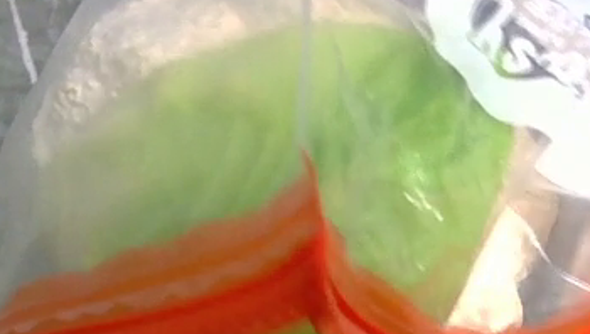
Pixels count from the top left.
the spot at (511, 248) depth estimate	9.2 centimeters
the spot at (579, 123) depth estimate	9.9 centimeters
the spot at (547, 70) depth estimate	10.1 centimeters
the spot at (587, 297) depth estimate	9.5 centimeters
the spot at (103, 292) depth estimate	9.0 centimeters
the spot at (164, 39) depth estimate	10.3 centimeters
